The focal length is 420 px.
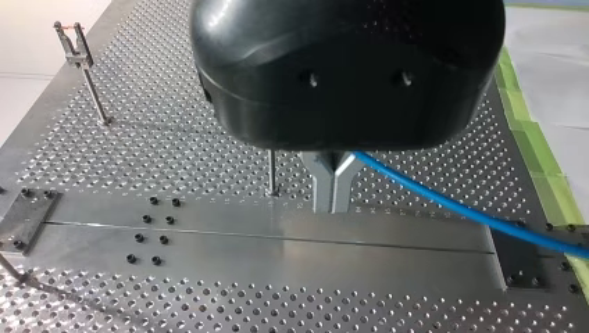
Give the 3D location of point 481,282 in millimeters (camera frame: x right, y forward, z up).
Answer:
(217, 504, -123)

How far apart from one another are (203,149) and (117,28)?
16.28 inches

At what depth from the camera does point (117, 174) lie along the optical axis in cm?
60.6

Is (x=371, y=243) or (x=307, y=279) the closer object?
(x=307, y=279)

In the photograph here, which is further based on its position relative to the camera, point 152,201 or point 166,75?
point 166,75

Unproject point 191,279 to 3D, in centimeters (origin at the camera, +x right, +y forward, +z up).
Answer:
(-12.7, 49.8, -11.8)

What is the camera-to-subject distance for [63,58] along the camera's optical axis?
2.666 feet

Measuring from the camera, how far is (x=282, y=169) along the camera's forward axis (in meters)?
0.62

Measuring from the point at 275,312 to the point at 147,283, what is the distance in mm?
153

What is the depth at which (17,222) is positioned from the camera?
0.54 m

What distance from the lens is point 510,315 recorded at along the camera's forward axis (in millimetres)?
478

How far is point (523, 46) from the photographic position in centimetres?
86.6

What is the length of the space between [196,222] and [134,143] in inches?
7.42

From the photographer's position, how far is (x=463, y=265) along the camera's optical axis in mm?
519

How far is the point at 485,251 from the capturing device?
534 millimetres

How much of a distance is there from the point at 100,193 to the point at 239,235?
20.6cm

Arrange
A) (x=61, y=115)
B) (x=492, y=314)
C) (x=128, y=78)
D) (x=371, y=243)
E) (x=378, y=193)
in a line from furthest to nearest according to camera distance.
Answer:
(x=128, y=78), (x=61, y=115), (x=378, y=193), (x=371, y=243), (x=492, y=314)
